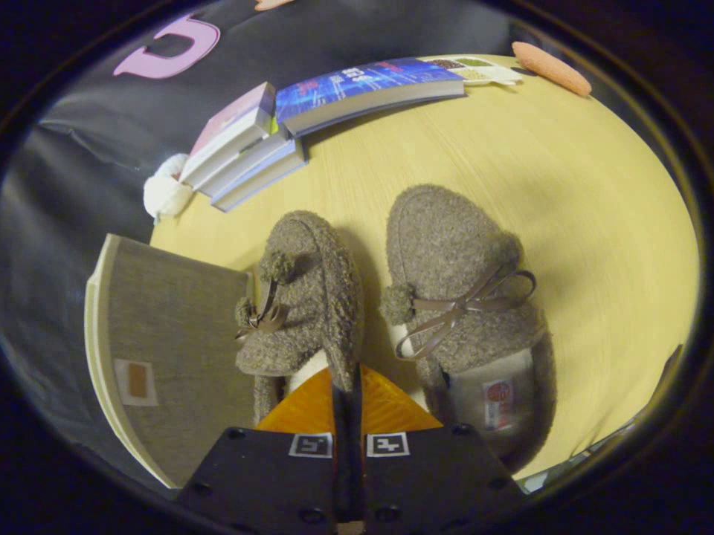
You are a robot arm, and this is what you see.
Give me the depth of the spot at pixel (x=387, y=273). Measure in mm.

Roughly 204 mm from the viewpoint.

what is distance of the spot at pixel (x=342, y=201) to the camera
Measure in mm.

It's roughly 251 mm from the lens.

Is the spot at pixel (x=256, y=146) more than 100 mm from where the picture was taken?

Yes

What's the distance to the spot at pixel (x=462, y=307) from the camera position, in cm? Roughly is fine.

About 12 cm.

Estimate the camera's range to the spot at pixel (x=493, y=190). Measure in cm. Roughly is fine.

It's roughly 19 cm from the lens.

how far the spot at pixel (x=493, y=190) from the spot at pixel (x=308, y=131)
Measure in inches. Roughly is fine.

Roughly 9 in in a straight line.

